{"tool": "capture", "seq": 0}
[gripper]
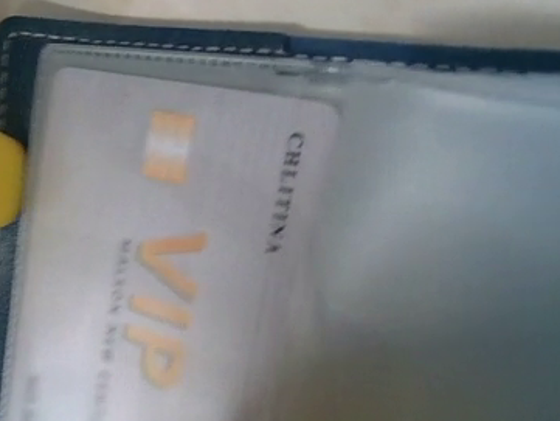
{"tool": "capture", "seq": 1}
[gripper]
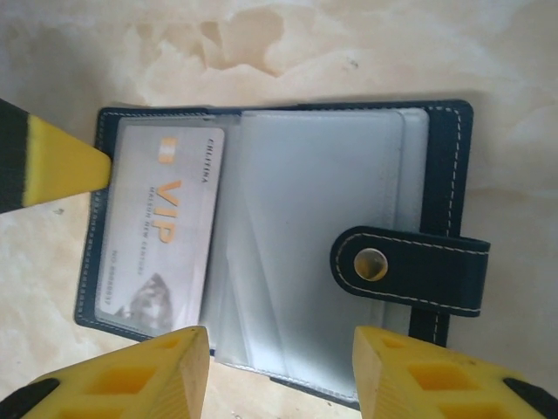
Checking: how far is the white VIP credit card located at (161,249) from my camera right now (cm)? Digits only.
14.4
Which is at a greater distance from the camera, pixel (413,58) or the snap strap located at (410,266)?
pixel (413,58)
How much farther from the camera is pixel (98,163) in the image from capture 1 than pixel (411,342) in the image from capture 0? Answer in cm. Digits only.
6.3
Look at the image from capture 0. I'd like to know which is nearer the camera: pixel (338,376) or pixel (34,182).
pixel (338,376)
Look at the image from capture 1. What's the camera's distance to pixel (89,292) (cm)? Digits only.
16.1
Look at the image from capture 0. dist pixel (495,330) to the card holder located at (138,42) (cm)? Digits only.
7.4
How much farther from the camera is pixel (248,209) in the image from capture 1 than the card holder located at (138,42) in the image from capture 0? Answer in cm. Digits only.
2.2
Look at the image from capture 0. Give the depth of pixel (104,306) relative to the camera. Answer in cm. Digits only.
10.8
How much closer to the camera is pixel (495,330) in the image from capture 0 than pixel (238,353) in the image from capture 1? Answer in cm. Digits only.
4.2
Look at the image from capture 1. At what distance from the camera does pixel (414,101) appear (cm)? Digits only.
11.9
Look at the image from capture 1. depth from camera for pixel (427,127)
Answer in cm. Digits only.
10.6
